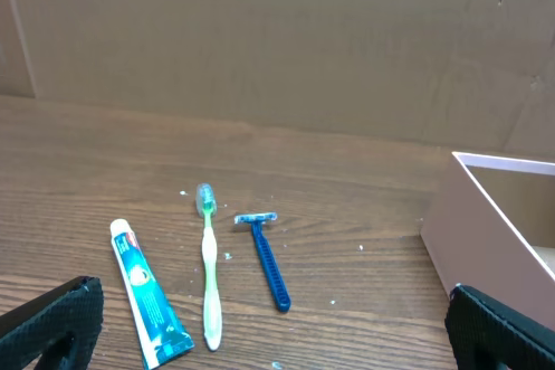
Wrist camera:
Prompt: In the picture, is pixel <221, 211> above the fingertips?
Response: yes

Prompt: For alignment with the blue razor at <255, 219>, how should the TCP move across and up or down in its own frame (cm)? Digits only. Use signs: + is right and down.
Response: -1.7, 13.7

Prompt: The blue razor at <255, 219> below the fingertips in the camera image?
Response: no

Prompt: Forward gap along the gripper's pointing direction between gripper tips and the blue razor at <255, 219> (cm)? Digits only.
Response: 24.1

